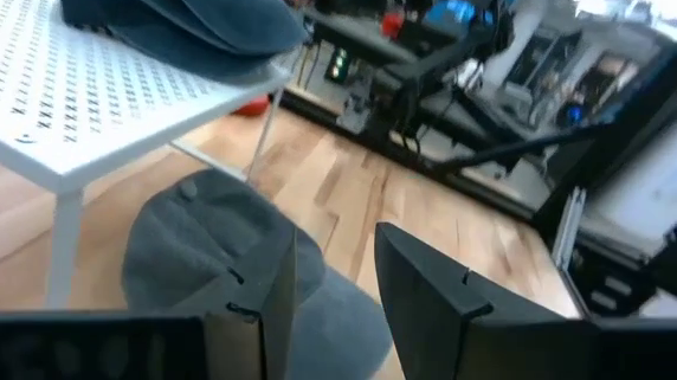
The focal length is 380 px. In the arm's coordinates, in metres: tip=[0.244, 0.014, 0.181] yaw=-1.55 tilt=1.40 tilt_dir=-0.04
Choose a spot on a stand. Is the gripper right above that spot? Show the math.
Stand: at (42, 91)
Going straight down, the gripper lands: below the image
Offset right in the image ≈ -0.148 m
Offset up in the image ≈ 0.120 m
Image right, in the arm's axes = (cos(yaw), sin(yaw)) = (cos(-1.55), sin(-1.55)) = (0.021, -1.000)
Image up, in the arm's axes = (-sin(yaw), cos(yaw)) = (1.000, 0.021)
Move = offset right * image right + offset up * image up = -0.148 * (0.021, -1.000) + 0.120 * (1.000, 0.021) = (0.117, 0.151) m
Goal = tip + move = (0.244, 0.014) + (0.117, 0.151) = (0.361, 0.165) m
Length of the move = sqrt(0.117^2 + 0.151^2) = 0.191 m
Lined up (within 0.02 m)? 0.191 >= 0.02, so no
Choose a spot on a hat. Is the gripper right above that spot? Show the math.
Hat: at (100, 6)
Going straight down, the gripper lands: below the image
Offset right in the image ≈ -0.172 m
Offset up in the image ≈ 0.242 m
Image right, in the arm's axes = (cos(yaw), sin(yaw)) = (cos(-1.55), sin(-1.55)) = (0.021, -1.000)
Image up, in the arm's axes = (-sin(yaw), cos(yaw)) = (1.000, 0.021)
Move = offset right * image right + offset up * image up = -0.172 * (0.021, -1.000) + 0.242 * (1.000, 0.021) = (0.238, 0.177) m
Goal = tip + move = (0.244, 0.014) + (0.238, 0.177) = (0.482, 0.191) m
Length of the move = sqrt(0.238^2 + 0.177^2) = 0.297 m
Lined up (within 0.02 m)? 0.297 >= 0.02, so no
